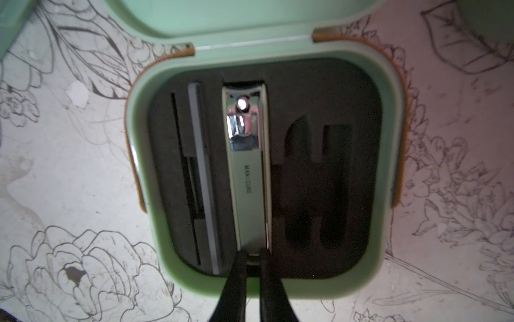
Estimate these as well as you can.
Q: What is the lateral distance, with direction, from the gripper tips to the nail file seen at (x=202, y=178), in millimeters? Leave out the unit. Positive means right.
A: -24
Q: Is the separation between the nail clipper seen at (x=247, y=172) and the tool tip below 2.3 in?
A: yes
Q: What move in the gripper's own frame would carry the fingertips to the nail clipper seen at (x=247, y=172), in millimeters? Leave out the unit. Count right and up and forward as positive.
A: (-3, 45, 8)
